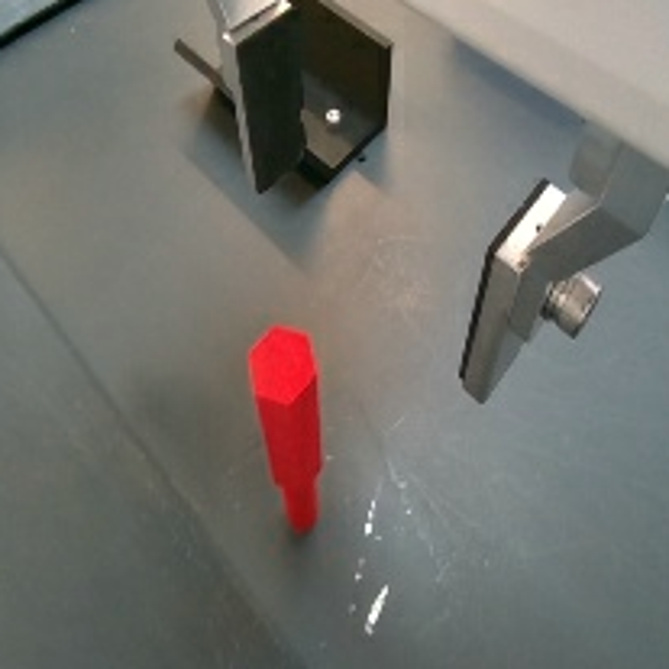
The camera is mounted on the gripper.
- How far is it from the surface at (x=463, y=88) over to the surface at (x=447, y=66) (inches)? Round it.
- 1 inch
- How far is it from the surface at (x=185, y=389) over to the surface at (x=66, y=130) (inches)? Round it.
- 8 inches
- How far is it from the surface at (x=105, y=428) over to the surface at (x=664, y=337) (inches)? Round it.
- 12 inches
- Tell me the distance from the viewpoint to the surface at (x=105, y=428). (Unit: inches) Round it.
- 10 inches
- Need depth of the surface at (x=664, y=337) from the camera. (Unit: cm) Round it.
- 28 centimetres
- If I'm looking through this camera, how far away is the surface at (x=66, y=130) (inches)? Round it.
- 14 inches
